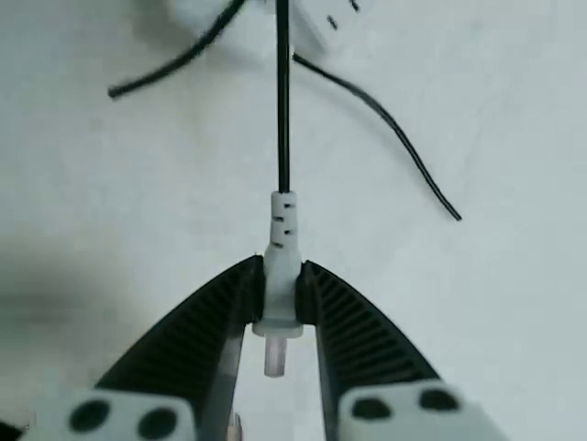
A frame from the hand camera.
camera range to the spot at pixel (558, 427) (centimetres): 28.0
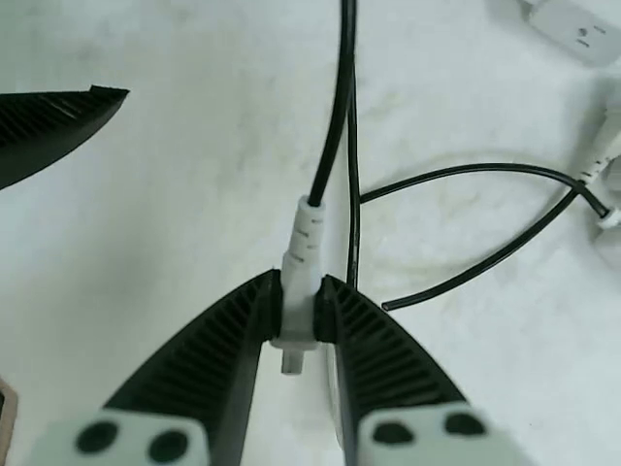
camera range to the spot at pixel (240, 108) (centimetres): 22.9
